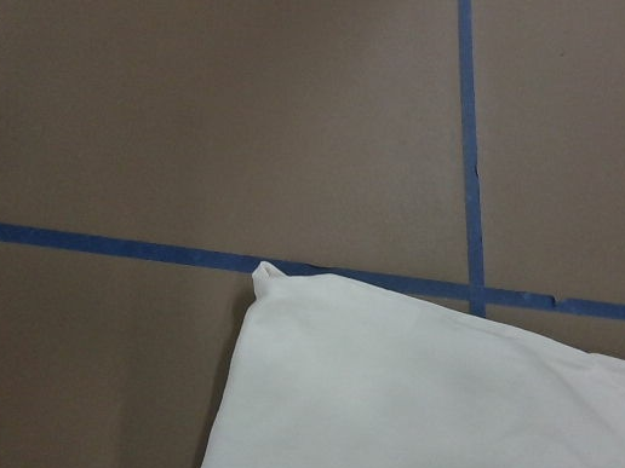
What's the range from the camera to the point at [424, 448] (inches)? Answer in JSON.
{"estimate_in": 11.8}
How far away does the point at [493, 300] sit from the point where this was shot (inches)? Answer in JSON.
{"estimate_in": 13.4}
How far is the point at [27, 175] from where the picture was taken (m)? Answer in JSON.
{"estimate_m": 0.315}
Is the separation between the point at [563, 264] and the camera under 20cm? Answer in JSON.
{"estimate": false}
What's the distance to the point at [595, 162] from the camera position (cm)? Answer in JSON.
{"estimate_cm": 38.8}
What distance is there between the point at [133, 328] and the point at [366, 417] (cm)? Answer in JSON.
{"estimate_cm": 13.3}
